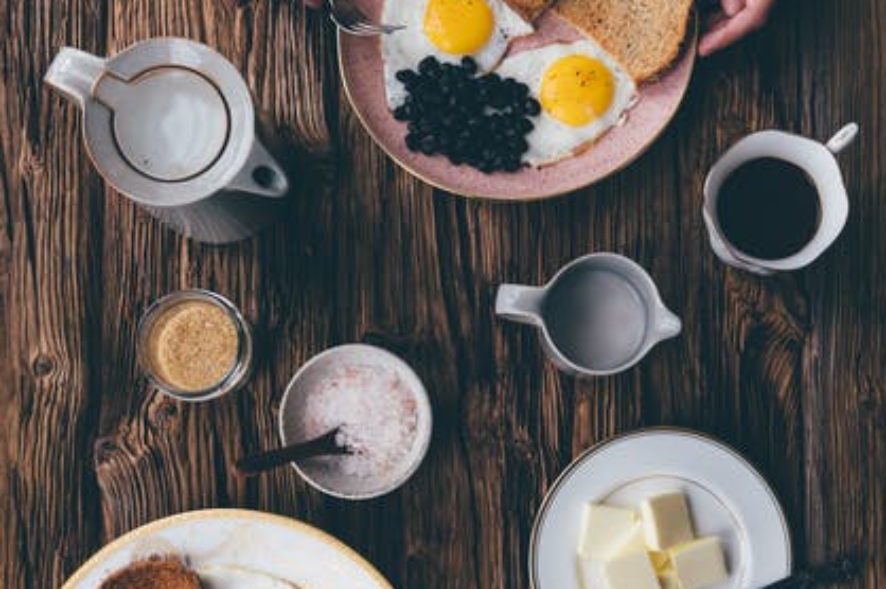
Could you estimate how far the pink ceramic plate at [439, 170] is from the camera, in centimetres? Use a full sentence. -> Seen from the camera, the pink ceramic plate at [439, 170] lies at a depth of 90.4cm.
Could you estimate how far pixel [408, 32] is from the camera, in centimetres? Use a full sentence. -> Seen from the camera, pixel [408, 32] lies at a depth of 90.9cm.
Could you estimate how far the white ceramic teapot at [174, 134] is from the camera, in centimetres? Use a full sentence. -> Seen from the camera, the white ceramic teapot at [174, 134] lies at a depth of 84.1cm.
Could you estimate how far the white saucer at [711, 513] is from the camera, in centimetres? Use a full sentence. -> Seen from the camera, the white saucer at [711, 513] lies at a depth of 90.7cm.
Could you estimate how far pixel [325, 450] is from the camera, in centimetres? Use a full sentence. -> Seen from the camera, pixel [325, 450] lies at a depth of 88.0cm.
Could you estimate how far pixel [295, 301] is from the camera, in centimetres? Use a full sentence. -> Seen from the camera, pixel [295, 301] lies at a depth of 92.4cm.
